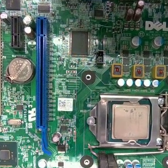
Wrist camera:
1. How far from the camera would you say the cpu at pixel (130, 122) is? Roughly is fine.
The cpu at pixel (130, 122) sits about 16 cm away.
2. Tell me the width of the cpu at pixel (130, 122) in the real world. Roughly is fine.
Close to 3 cm.
